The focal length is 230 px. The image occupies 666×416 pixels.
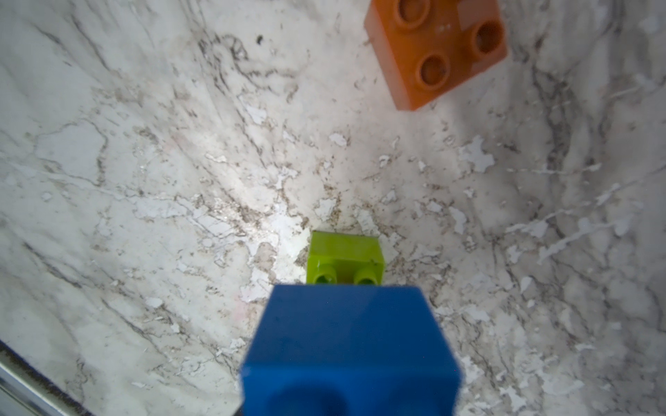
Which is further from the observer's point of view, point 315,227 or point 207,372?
point 207,372

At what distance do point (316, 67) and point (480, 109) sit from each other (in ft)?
0.218

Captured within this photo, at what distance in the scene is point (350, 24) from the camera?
8.3 centimetres

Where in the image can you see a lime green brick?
(343, 257)

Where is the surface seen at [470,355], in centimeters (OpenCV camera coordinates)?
(8.1, 8.3, 13.9)

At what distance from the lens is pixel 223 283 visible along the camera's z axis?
0.121 metres

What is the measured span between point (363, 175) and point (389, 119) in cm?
2.3

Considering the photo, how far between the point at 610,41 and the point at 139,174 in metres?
0.191

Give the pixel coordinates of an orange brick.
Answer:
(435,46)

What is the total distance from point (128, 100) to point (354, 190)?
0.097 metres

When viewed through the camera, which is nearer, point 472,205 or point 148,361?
point 472,205

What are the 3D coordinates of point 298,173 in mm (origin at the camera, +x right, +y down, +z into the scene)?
(-16, -13, 102)

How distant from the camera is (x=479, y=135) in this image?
0.096 meters

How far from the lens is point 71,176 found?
0.335ft

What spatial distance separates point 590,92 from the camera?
9.1cm

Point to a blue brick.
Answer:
(349, 352)

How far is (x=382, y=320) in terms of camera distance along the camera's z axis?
0.061m

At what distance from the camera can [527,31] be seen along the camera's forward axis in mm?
84

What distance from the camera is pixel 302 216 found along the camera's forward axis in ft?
0.356

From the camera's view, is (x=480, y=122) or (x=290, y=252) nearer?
(x=480, y=122)
